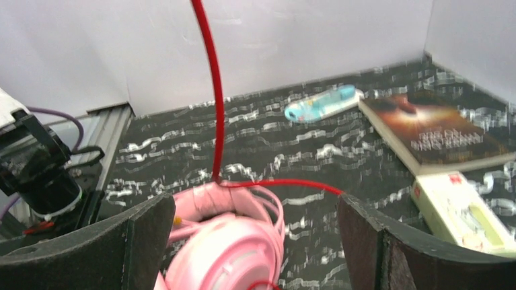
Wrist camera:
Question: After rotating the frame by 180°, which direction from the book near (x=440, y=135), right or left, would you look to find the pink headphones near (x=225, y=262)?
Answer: Right.

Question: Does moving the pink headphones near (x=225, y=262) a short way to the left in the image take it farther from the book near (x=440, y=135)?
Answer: Yes.

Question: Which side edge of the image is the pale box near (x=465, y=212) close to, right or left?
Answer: Right.

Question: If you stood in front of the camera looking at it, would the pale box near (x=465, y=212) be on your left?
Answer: Yes.

